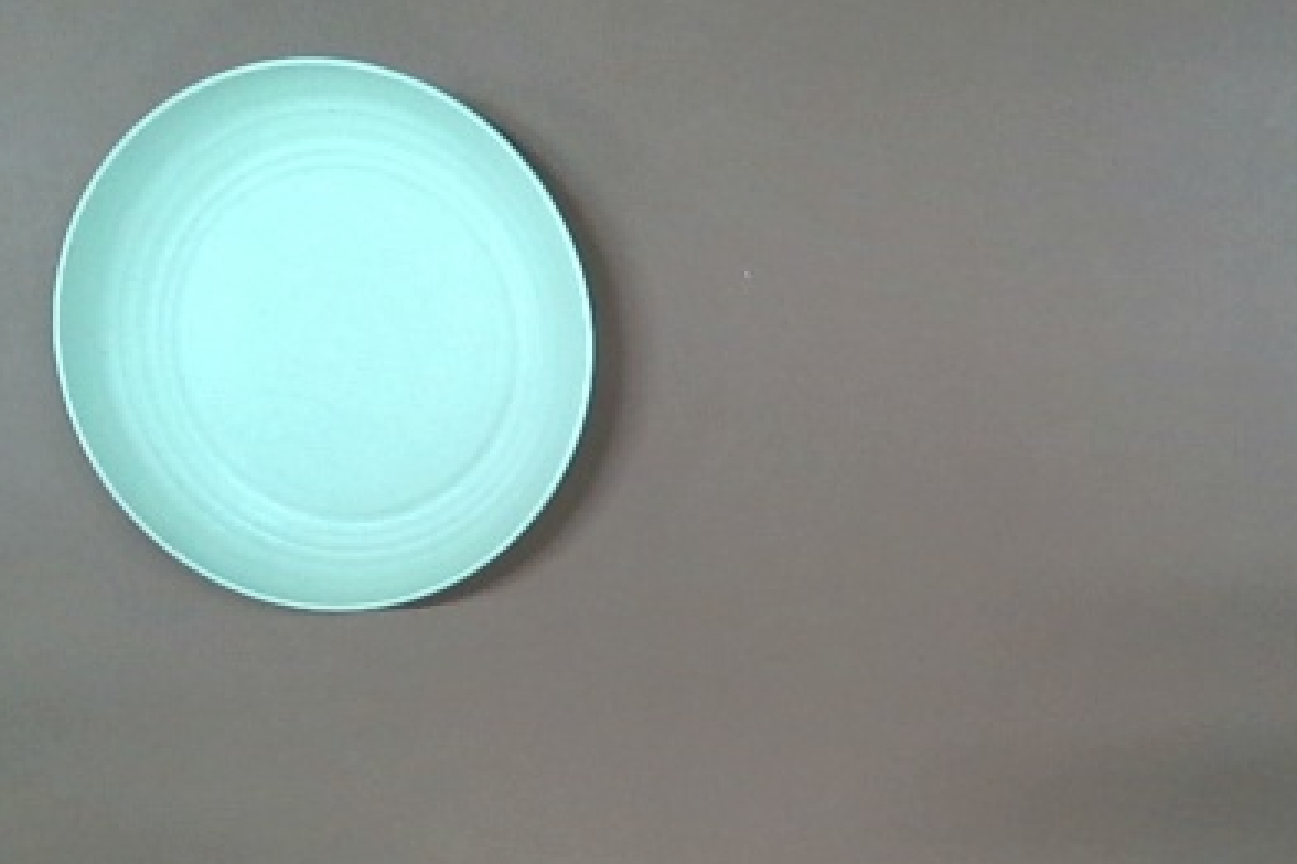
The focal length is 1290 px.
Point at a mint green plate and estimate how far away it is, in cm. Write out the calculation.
Pixel: (325, 322)
Edge pixels: (322, 61), (322, 607)
Apparent size = 607 - 61 = 546 px
Real size: about 22.8 cm
Distance = focal length * real size / apparent size = 1290 * 22.8 / 546 = 53.9 cm
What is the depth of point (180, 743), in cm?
58.8
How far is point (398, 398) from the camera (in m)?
0.554
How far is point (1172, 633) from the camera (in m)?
0.565
